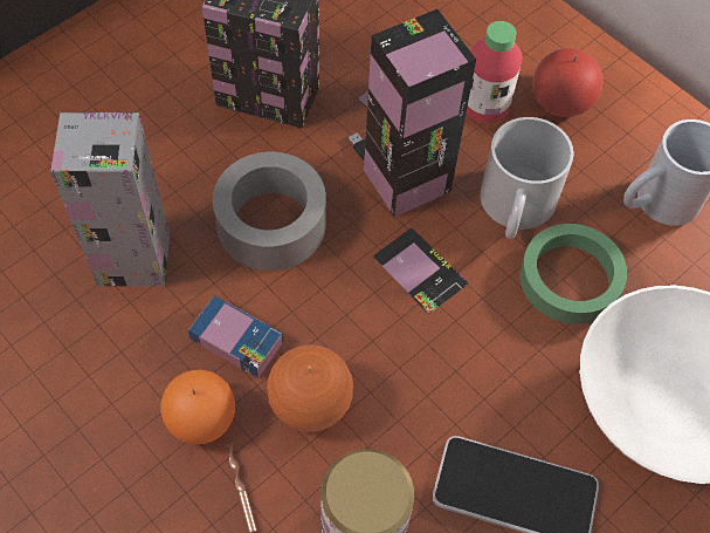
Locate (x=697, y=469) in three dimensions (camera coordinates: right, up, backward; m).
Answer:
(0.305, -0.180, -0.912)

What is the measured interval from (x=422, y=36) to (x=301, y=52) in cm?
15.7

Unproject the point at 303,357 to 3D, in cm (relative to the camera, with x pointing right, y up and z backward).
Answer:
(-4.6, -8.1, -90.2)

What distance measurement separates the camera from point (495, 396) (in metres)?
0.96

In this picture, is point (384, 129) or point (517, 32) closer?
point (384, 129)

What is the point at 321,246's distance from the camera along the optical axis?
3.417 ft

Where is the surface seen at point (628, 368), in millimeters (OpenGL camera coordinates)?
(261, -97, -977)

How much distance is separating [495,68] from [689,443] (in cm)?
41.6

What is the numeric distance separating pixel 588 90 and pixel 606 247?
0.584 feet

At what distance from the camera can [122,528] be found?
2.927 feet

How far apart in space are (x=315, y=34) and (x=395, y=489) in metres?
0.49

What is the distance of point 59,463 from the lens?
36.22 inches

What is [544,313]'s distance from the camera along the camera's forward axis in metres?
1.01

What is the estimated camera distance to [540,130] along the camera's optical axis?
3.396 ft

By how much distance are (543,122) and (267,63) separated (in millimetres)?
286

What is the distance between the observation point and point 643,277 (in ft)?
3.39

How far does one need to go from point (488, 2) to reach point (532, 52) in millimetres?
89

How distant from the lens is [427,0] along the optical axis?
1215 mm

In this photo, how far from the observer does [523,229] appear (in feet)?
3.47
